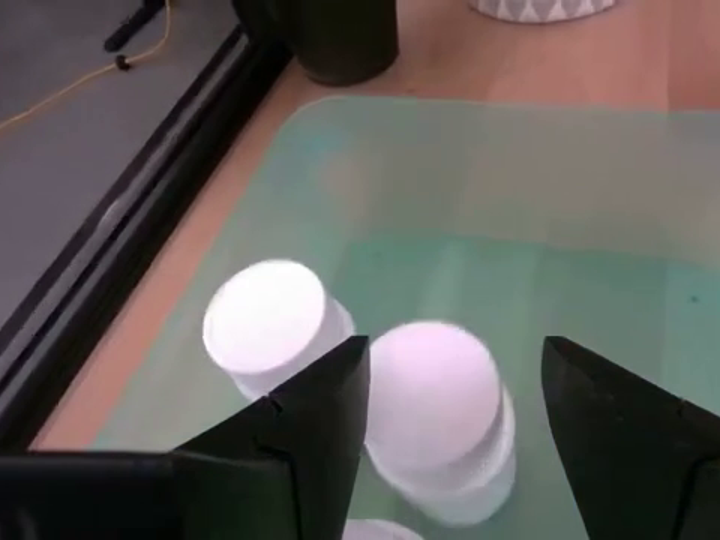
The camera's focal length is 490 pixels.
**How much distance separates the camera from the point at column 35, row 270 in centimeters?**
Somewhere near 166.3 centimetres.

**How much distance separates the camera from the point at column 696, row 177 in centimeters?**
Somewhere near 15.6 centimetres.

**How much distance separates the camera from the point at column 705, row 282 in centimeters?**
Somewhere near 18.0 centimetres.

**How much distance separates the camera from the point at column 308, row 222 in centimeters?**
Somewhere near 21.8 centimetres.

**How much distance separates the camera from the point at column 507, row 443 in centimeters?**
Somewhere near 12.2 centimetres.

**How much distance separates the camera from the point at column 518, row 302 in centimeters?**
Somewhere near 19.7 centimetres.

